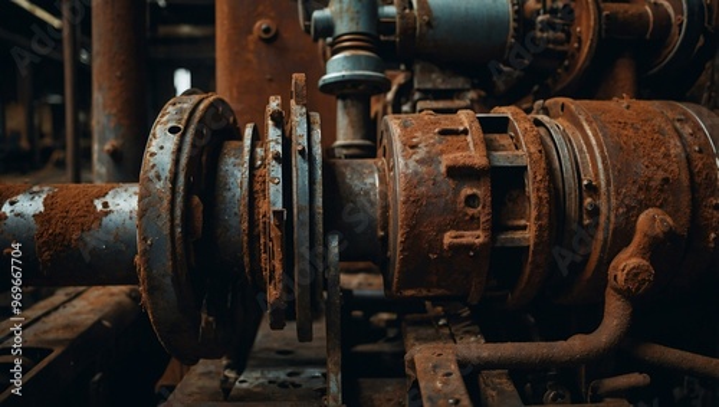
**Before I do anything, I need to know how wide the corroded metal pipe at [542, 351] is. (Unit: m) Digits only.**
0.04

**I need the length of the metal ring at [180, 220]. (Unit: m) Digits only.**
0.41

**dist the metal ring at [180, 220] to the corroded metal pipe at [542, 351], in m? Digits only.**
0.61

